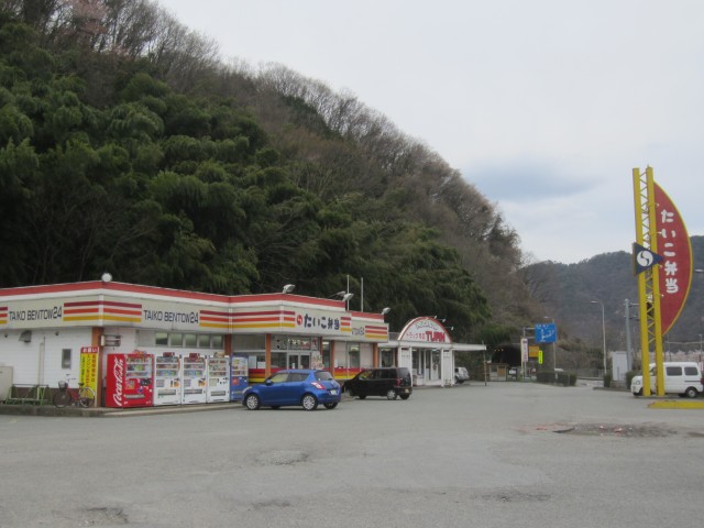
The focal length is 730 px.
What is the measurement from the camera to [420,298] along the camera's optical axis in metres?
63.1

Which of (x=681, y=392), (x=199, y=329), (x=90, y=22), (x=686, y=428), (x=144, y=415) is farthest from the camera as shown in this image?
(x=90, y=22)

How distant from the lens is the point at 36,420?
21.8m

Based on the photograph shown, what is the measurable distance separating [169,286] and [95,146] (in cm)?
773

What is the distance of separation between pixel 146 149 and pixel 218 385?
1354 cm

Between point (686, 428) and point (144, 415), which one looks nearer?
point (686, 428)

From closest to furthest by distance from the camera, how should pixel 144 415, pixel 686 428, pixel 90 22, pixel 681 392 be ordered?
pixel 686 428 → pixel 144 415 → pixel 681 392 → pixel 90 22

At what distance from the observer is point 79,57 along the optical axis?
50.2 m

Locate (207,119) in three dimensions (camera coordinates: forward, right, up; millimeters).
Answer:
(48625, -9583, 9583)

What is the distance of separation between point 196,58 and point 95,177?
37852mm

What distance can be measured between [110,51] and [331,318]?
109 feet

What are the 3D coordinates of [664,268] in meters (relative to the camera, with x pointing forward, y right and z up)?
(34.28, 14.62, -0.23)

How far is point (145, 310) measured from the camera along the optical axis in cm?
2736

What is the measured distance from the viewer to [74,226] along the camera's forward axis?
33.4 meters

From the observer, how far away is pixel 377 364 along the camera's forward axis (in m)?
43.7

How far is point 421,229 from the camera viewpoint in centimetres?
7225

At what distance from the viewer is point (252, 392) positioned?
26.6 metres

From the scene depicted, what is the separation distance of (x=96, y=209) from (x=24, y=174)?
426 cm

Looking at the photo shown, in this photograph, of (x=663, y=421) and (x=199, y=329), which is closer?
(x=663, y=421)

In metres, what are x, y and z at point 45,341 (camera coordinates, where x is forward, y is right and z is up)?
(27.14, -11.33, -2.87)

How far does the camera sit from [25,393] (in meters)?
26.7

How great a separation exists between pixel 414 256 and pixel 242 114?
1977 cm

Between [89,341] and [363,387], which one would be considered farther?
[363,387]
